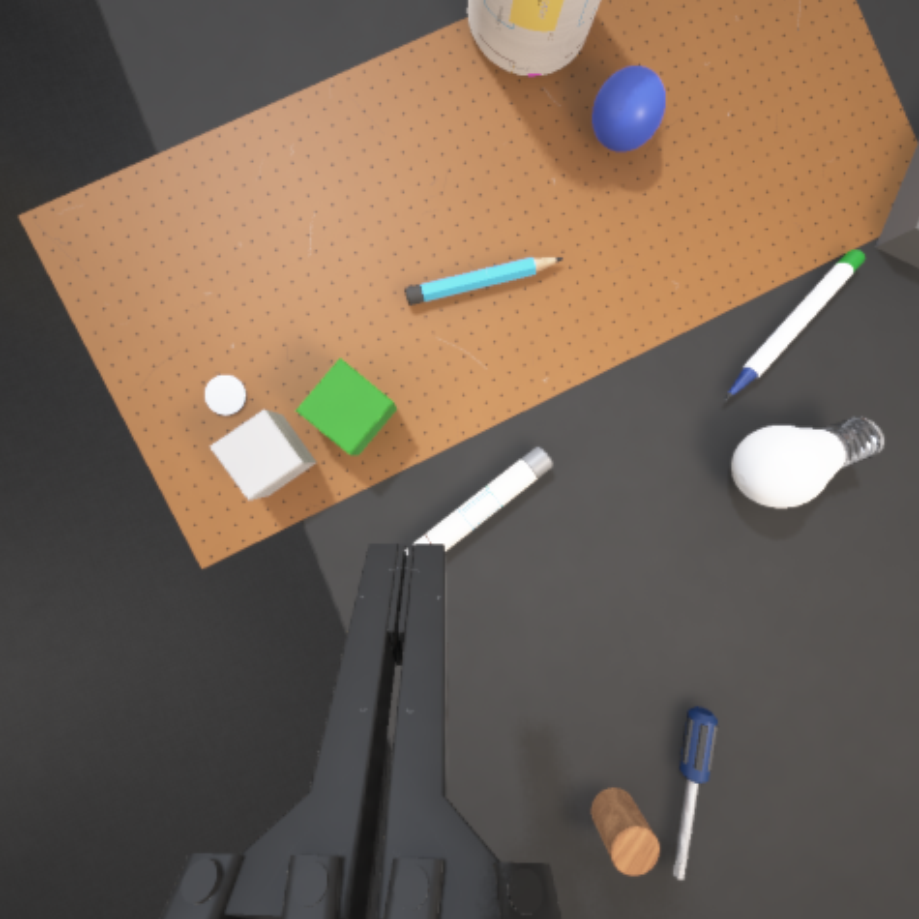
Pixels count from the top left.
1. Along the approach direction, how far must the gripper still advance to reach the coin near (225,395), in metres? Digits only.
0.163
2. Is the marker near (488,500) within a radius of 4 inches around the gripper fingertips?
No
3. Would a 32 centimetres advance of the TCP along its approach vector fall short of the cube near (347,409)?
No
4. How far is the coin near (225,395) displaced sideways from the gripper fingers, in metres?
0.128 left
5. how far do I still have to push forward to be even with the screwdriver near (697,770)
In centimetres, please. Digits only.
1.9
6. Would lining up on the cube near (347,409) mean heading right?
No
